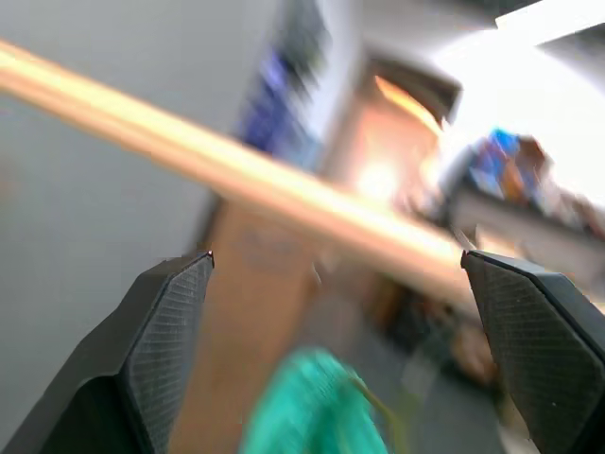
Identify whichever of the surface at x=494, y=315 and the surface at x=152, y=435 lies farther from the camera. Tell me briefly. The surface at x=494, y=315 is deeper.
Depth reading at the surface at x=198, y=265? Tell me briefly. Around 9.6 centimeters.
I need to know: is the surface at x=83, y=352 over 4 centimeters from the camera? Yes
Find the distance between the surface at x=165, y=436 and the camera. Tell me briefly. The surface at x=165, y=436 sits about 7.1 centimeters away.
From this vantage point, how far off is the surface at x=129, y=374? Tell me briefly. About 6.1 centimeters.
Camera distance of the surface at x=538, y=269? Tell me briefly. Estimated at 8.2 centimeters.
